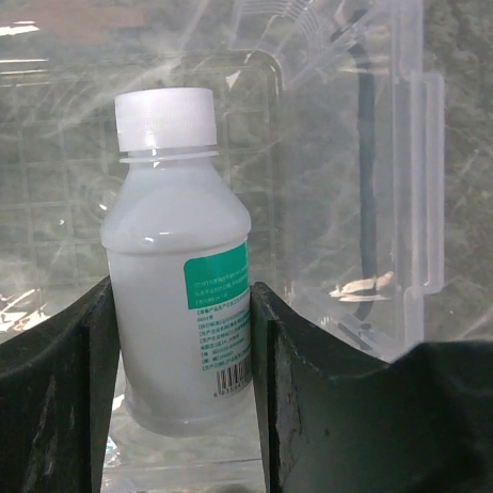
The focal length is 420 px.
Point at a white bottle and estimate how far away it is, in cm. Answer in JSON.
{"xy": [176, 228], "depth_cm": 11.0}
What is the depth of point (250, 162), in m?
0.232
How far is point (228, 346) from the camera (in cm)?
12.1
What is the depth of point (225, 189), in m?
0.123
